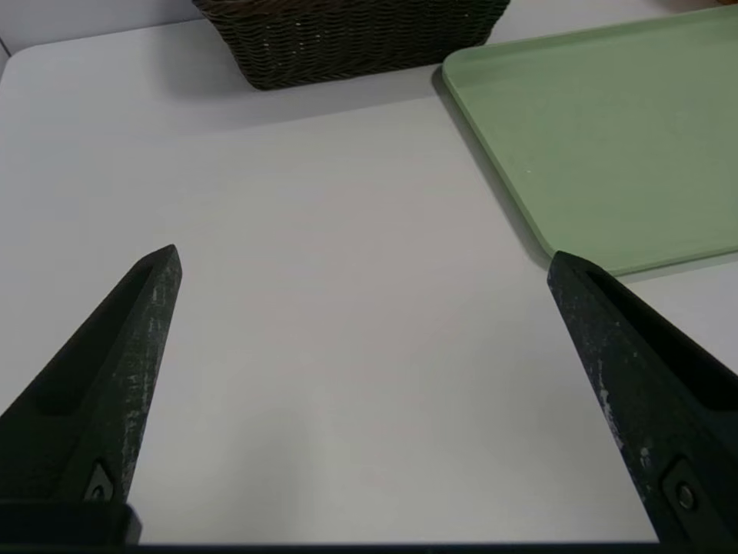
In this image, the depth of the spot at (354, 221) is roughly 36.0cm.
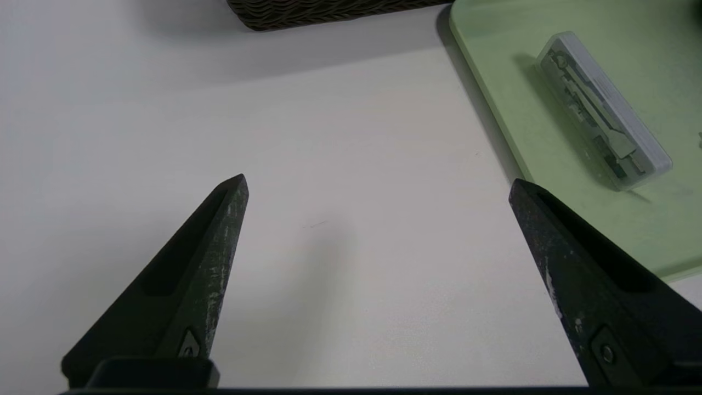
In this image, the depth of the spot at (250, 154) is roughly 25.3cm.
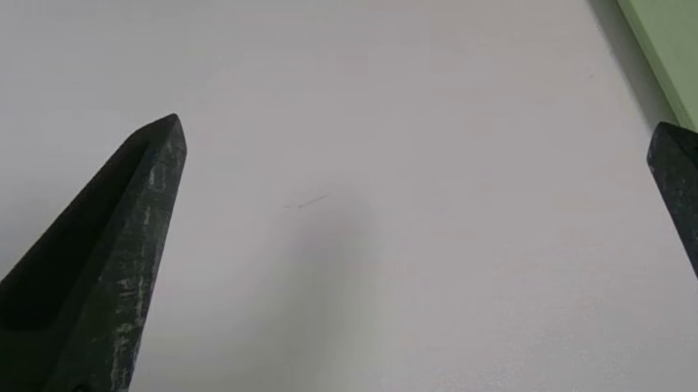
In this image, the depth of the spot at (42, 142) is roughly 24.4cm.
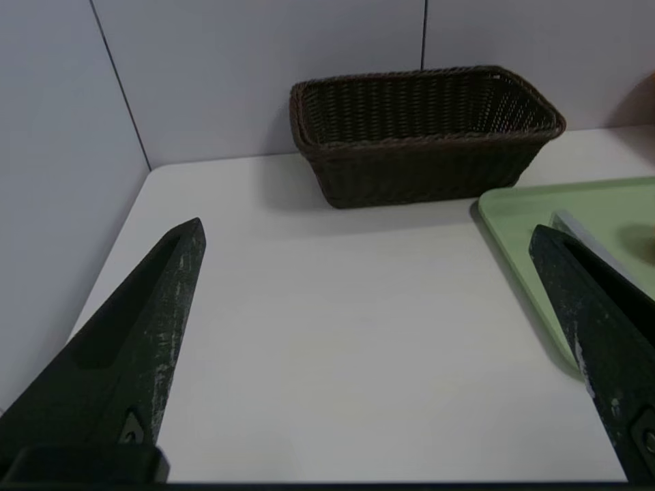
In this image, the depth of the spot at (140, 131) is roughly 61.5cm.
